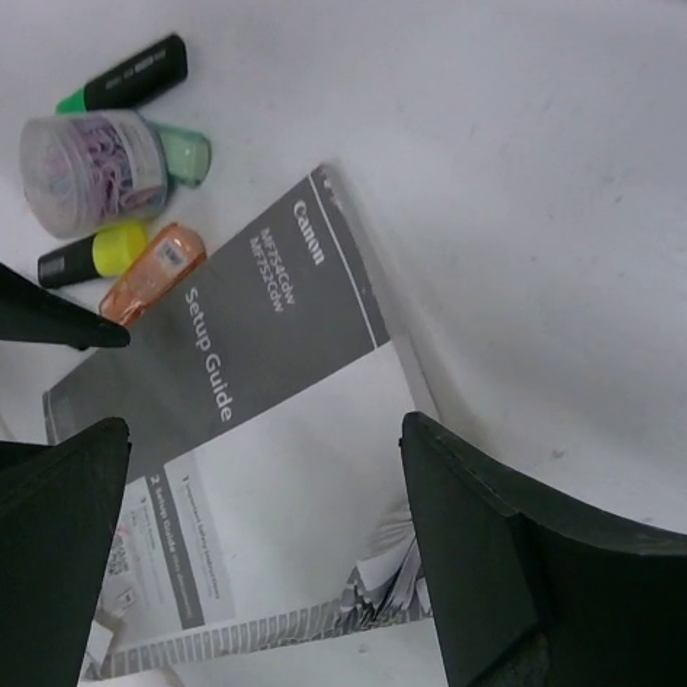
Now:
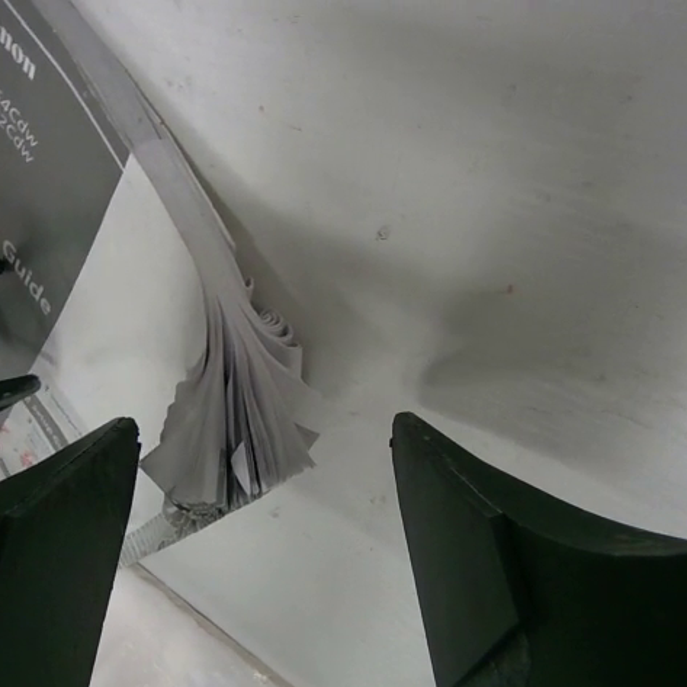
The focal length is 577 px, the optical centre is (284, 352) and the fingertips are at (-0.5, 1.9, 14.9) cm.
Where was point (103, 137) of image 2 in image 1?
[367, 321]
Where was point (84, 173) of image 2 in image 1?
[332, 337]
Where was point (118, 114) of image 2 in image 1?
[386, 311]
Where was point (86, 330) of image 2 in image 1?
[260, 445]
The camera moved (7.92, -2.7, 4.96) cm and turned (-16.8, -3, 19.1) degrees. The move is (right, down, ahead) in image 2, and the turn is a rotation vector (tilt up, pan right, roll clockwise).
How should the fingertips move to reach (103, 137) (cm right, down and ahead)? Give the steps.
In image 1: (367, 321)
Lens distortion: small
Without the rotation = (367, 321) rotated by (16.8, 3, -19.1) degrees = (359, 112)
Shift in x = 359 - 103 = 256 px
Pixels from centre = 359 - 284 = 75 px
Depth = (focal length * move right - pixels from centre * move ahead) / shift = (577 * 7.92 - 75 * 4.96) / 256 = (4569.84 - 372) / 256 = 4197.84 / 256 = 16.4 cm
Right of the camera = (x - centre x) * depth / focal length = (103 - 284) * 16.4 / 577 = -5.1 cm
Down from the camera = (y - centre y) * depth / focal length = (137 - 352) * 16.4 / 577 = -6.1 cm
Offset = (right, down, depth) - fingertips = (-5.1, -6.1, 16.4) - (-0.5, 1.9, 14.9) = (-4.6, -8.0, 1.5) cm
Would the fingertips close on that exact spot? no
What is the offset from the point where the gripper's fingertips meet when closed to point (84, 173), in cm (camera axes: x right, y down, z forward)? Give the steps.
In image 1: (332, 337)
Lens distortion: small
Without the rotation = (332, 337) rotated by (16.8, 3, -19.1) degrees = (328, 142)
Shift in x = 328 - 84 = 244 px
Pixels from centre = 328 - 284 = 44 px
Depth = (focal length * move right - pixels from centre * move ahead) / shift = (577 * 7.92 - 44 * 4.96) / 244 = (4569.84 - 218.24) / 244 = 4351.6 / 244 = 17.8 cm
Right of the camera = (x - centre x) * depth / focal length = (84 - 284) * 17.8 / 577 = -6.2 cm
Down from the camera = (y - centre y) * depth / focal length = (173 - 352) * 17.8 / 577 = -5.5 cm
Offset = (right, down, depth) - fingertips = (-6.2, -5.5, 17.8) - (-0.5, 1.9, 14.9) = (-5.7, -7.4, 2.9) cm
Would the fingertips close on that exact spot? no
